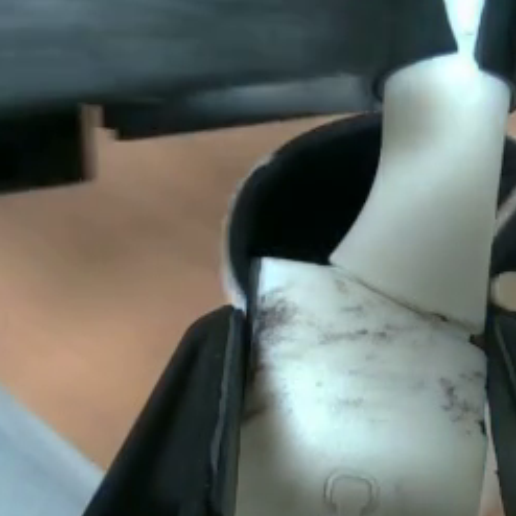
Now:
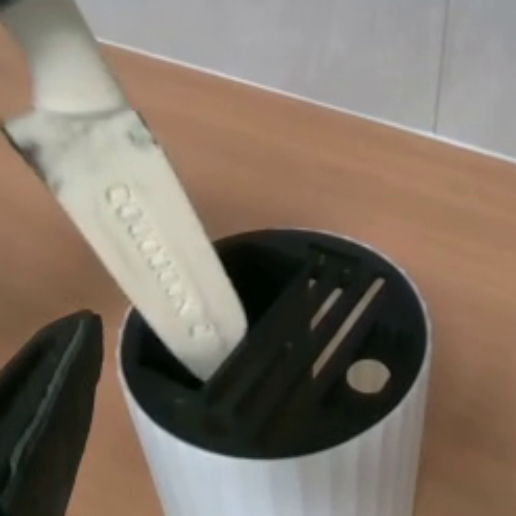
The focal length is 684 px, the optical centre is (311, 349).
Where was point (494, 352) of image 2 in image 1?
out of view
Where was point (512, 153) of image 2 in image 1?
out of view
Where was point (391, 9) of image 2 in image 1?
out of view
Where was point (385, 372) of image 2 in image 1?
out of view
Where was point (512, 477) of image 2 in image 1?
out of view
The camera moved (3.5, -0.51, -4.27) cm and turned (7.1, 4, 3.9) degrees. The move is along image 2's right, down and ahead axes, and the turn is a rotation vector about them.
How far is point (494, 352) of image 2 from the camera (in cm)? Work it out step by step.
Match in image 1: out of view, so can't triangulate
Estimated depth ≈ 57.4 cm
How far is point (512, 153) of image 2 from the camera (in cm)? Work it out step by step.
Match in image 1: out of view, so can't triangulate
Estimated depth ≈ 75.6 cm
